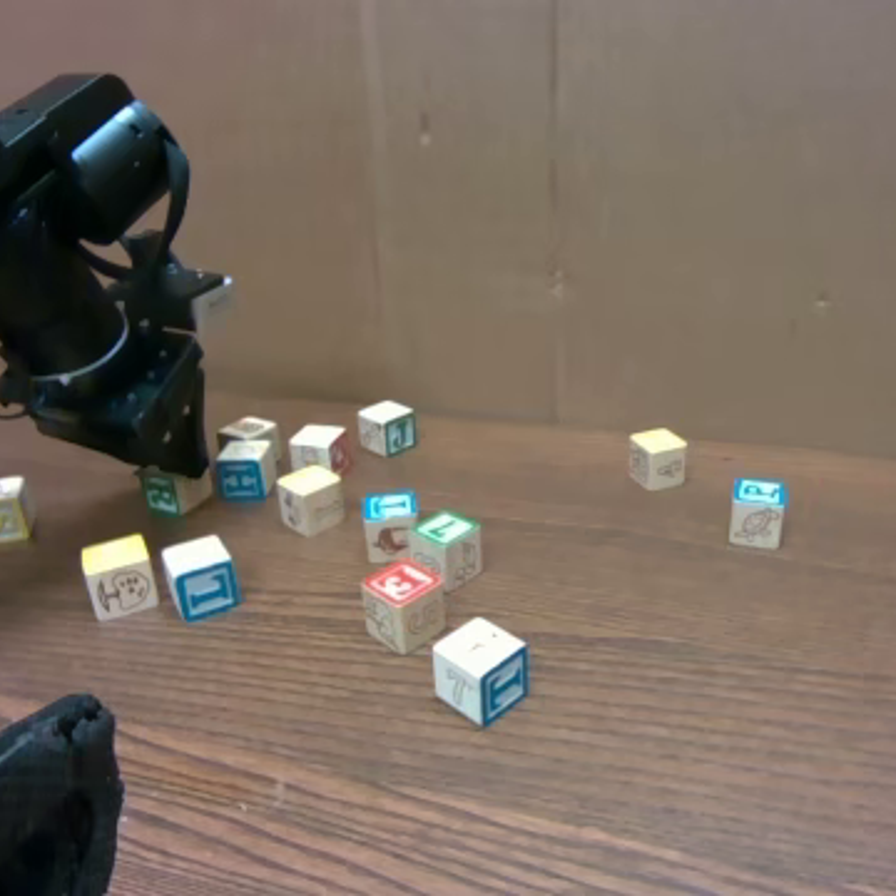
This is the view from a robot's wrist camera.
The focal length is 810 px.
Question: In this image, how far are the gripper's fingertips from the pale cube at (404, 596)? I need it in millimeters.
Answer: About 307 millimeters.

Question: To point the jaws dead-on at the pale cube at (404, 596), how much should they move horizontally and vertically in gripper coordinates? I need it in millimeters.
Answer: 67 millimeters to the left, then 159 millimeters down.

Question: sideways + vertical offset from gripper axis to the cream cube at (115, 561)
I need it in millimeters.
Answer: 223 millimeters to the left, then 159 millimeters down.

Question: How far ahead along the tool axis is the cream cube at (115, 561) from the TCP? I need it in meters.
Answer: About 0.28 meters.

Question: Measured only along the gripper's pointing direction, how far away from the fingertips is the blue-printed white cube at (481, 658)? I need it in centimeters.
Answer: About 21 centimeters.

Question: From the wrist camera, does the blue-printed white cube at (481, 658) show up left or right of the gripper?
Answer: Left.

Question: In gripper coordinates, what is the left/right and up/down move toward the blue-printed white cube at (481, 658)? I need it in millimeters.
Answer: 26 millimeters to the left, then 159 millimeters down.

